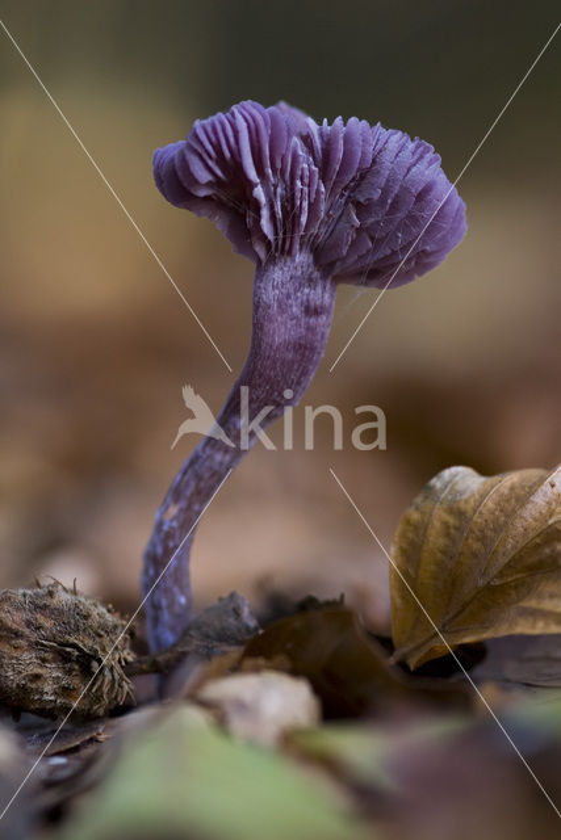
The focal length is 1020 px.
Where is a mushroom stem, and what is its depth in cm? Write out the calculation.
Pixel: (264, 393)
Edge pixels: (150, 649), (312, 259)
Apparent size = sqrt((312 - 150)^2 + (649 - 259)^2) = 422 px
Physical size: about 5.6 cm
Distance = focal length * physical size / apparent size = 1020 * 5.6 / 422 = 13.5 cm
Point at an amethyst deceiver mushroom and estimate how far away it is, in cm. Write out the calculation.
Pixel: (300, 271)
Edge pixels: (150, 645), (355, 117)
Apparent size = sqrt((355 - 150)^2 + (645 - 117)^2) = 566 px
Physical size: about 7.0 cm
Distance = focal length * physical size / apparent size = 1020 * 7.0 / 566 = 12.6 cm
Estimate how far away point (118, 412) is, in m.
0.158
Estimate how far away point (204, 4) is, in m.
0.147
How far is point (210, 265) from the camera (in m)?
0.149
